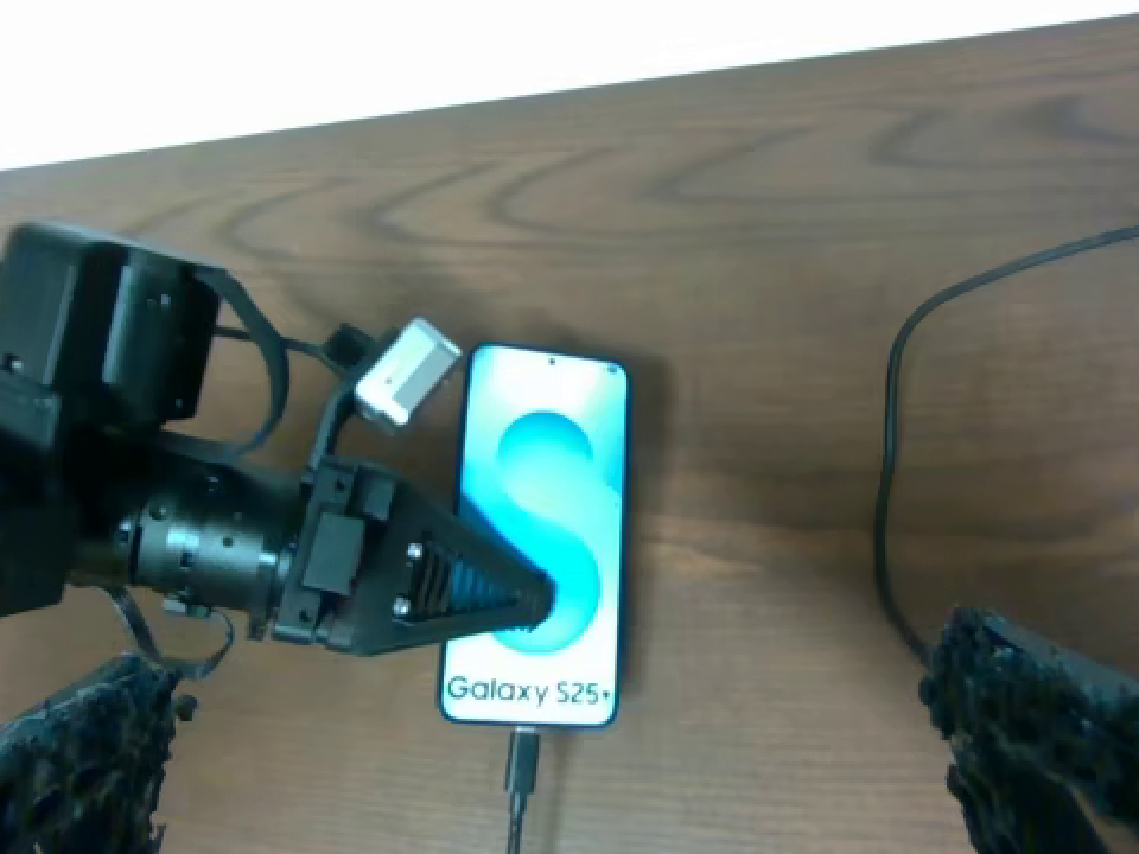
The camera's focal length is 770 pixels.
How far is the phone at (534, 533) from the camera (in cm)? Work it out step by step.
Actual size ≈ 16.1 cm
Edge pixels: (528, 722), (541, 352)
Size in the image = √((541 − 528)² + (722 − 352)²) = 370 px
Distance from the camera = focal length × actual size ÷ size in the image = 770 × 16.1 ÷ 370 = 33.5 cm
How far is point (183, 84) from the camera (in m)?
0.56
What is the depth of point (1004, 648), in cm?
8.1
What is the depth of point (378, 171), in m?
0.56
